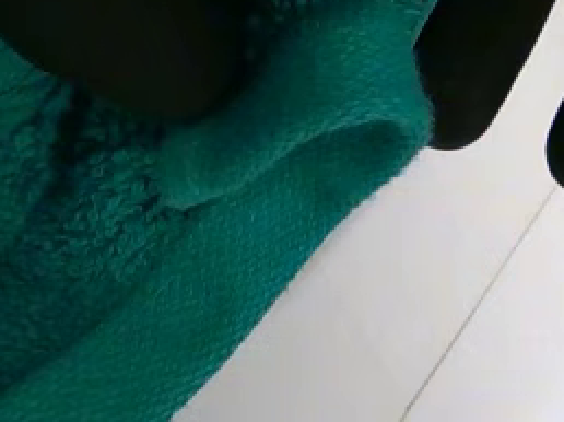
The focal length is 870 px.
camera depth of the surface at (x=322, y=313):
7.7in
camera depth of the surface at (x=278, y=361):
7.3in
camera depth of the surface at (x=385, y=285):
8.3in
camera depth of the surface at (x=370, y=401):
7.9in
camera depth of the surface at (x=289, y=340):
7.4in
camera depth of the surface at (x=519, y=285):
9.7in
